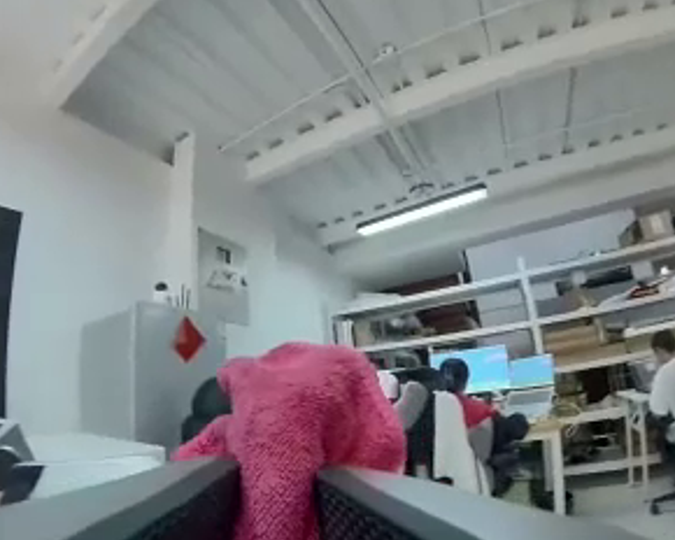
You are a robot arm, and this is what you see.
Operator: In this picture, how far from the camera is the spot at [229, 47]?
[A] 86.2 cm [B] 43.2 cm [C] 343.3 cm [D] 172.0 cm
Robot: [D]
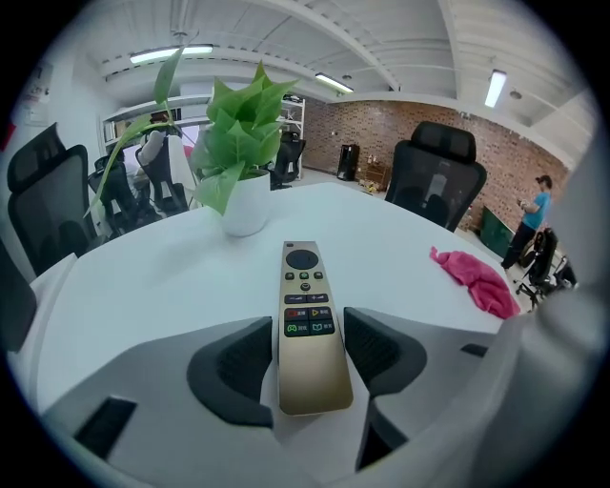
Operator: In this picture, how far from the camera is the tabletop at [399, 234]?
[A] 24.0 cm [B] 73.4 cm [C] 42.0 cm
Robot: [A]
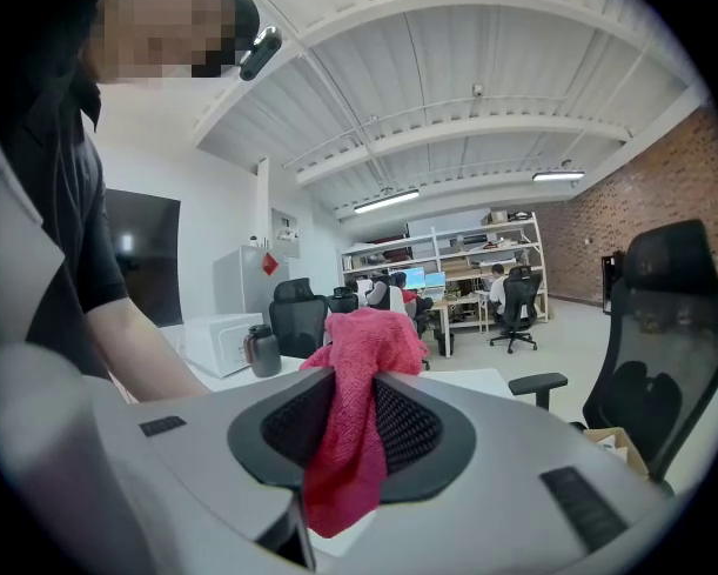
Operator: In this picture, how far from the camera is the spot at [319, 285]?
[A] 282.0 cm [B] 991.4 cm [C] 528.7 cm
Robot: [A]
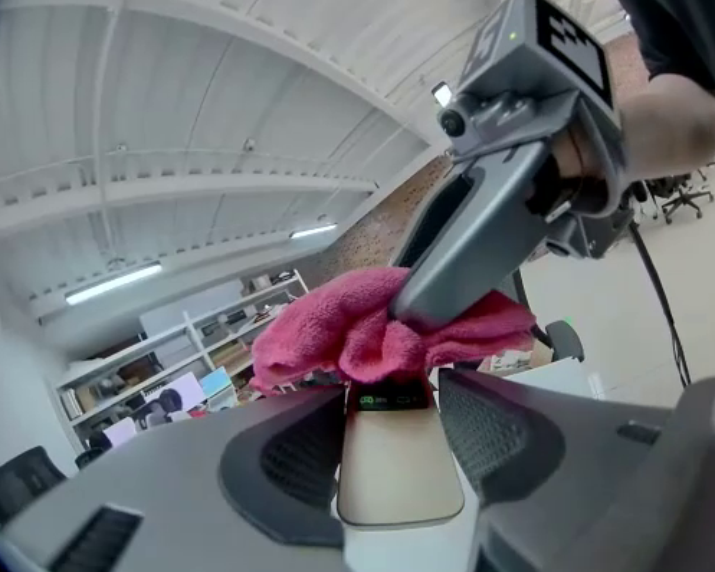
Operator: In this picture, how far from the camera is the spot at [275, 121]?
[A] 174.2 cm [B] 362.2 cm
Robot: [A]
